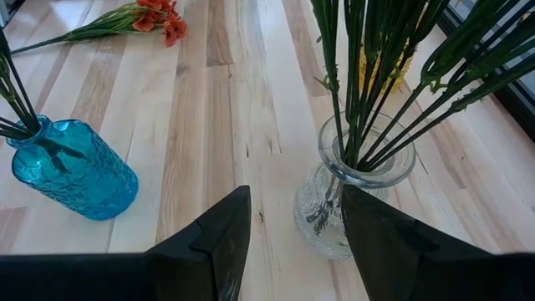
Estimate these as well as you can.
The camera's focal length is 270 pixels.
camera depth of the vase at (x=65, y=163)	8in
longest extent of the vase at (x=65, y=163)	4in
